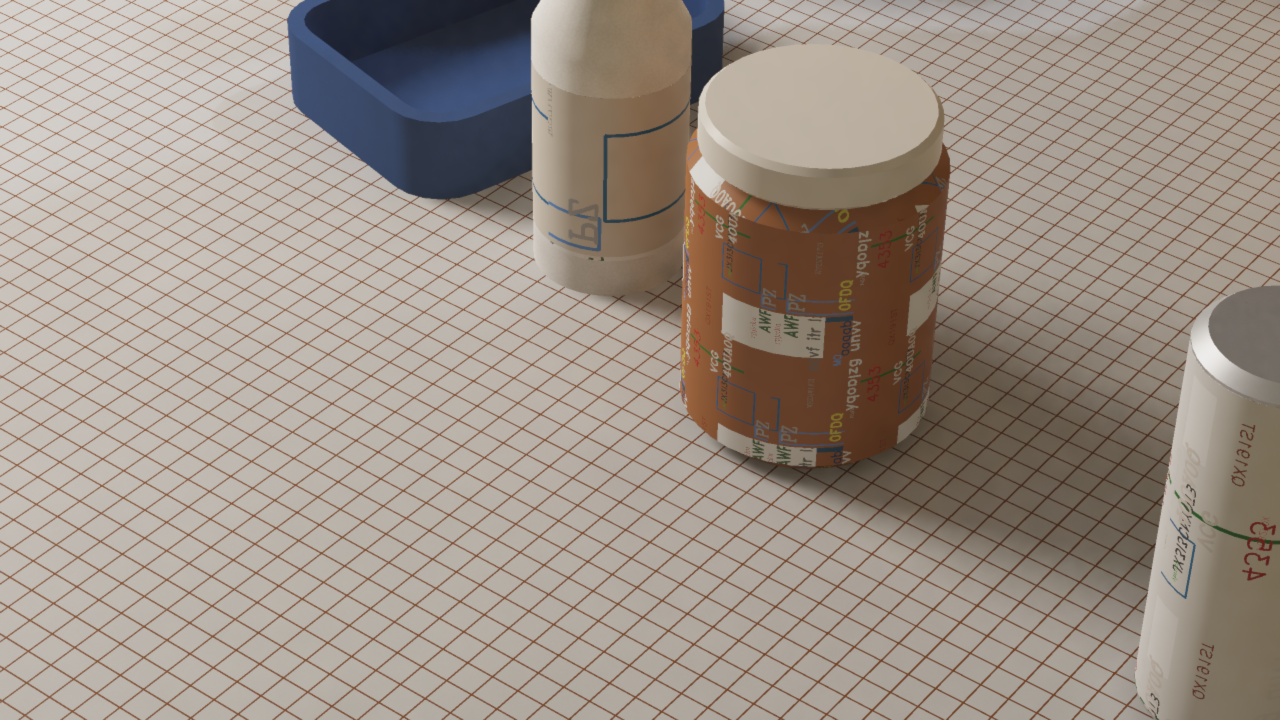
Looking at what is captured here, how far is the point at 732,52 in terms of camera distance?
44.21 inches

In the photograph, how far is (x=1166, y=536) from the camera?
0.79 meters

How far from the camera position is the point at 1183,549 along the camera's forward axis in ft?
2.56

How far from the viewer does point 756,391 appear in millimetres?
895

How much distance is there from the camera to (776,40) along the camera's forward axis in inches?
44.52

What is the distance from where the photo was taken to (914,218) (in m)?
0.86

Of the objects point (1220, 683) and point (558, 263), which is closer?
point (1220, 683)

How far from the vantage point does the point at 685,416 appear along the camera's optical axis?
93.8 centimetres

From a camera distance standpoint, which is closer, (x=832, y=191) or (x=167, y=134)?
(x=832, y=191)

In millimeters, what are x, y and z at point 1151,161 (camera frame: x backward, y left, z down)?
(-1064, -193, -75)

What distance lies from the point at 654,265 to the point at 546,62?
0.287ft

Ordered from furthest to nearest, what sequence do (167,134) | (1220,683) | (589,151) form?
1. (167,134)
2. (589,151)
3. (1220,683)

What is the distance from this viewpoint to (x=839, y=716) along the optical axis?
0.83 metres

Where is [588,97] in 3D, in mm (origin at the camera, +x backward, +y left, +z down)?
(-942, 17, -88)

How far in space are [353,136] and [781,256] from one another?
0.25m

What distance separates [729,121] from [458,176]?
192mm

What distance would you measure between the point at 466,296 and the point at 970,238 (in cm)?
18.5

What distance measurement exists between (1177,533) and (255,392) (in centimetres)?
32.3

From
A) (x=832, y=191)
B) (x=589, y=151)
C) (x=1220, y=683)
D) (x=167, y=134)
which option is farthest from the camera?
(x=167, y=134)

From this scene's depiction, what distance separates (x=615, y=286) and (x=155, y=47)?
246 millimetres

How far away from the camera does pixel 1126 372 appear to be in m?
0.96

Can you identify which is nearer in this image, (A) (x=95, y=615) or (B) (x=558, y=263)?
(A) (x=95, y=615)

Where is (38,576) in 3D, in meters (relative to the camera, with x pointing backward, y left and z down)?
(-0.870, 0.185, 0.067)
